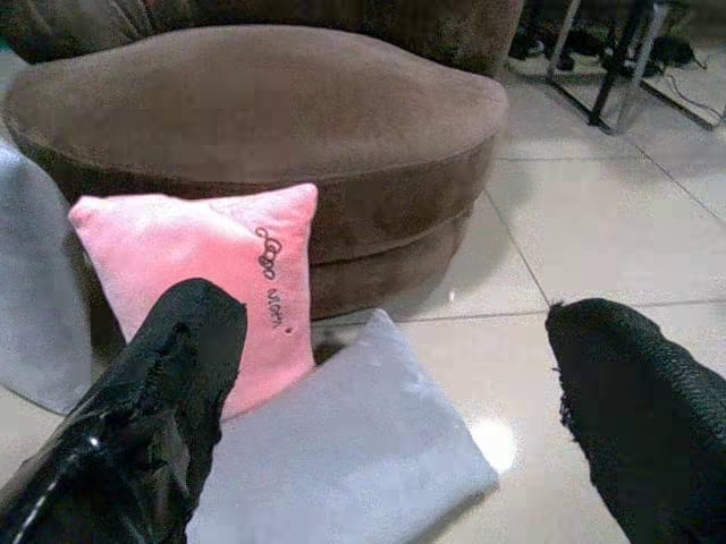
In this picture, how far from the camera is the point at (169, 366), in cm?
about 6.8 cm
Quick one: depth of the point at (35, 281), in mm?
about 582 mm
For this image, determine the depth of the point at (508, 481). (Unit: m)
about 0.643 m
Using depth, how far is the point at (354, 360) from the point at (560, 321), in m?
about 0.521 m
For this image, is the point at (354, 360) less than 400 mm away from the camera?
no
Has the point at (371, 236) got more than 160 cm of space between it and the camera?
no
